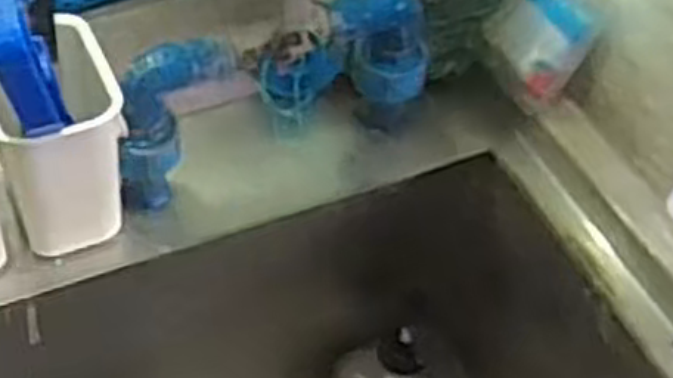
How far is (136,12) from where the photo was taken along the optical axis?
27.02 inches

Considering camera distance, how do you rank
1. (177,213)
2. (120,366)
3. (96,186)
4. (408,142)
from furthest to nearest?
1. (120,366)
2. (408,142)
3. (177,213)
4. (96,186)

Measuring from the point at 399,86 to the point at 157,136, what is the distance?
6.18 inches

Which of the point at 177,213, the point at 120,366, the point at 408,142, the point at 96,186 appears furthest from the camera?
the point at 120,366

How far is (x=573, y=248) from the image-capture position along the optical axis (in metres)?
0.689

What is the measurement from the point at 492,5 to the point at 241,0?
0.514 feet

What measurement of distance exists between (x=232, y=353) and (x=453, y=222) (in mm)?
287

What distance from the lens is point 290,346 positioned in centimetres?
98.1

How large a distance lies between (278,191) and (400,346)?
0.535 ft

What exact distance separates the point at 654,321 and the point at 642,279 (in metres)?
0.028

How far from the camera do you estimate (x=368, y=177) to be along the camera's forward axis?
2.452 ft

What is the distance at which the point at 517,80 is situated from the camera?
28.52 inches

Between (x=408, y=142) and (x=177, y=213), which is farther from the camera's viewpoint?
(x=408, y=142)

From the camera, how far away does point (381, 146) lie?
747 millimetres

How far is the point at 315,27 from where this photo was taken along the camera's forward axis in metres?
0.629

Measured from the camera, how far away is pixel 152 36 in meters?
0.694

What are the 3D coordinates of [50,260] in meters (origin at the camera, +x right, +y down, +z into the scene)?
(-0.174, 0.043, 0.645)

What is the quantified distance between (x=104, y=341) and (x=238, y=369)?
12.5 centimetres

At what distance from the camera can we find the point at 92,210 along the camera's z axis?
622 millimetres

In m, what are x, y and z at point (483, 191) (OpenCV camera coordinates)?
(0.098, 0.002, 0.755)

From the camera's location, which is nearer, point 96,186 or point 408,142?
point 96,186

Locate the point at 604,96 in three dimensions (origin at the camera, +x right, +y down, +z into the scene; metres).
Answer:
(0.170, -0.058, 0.733)
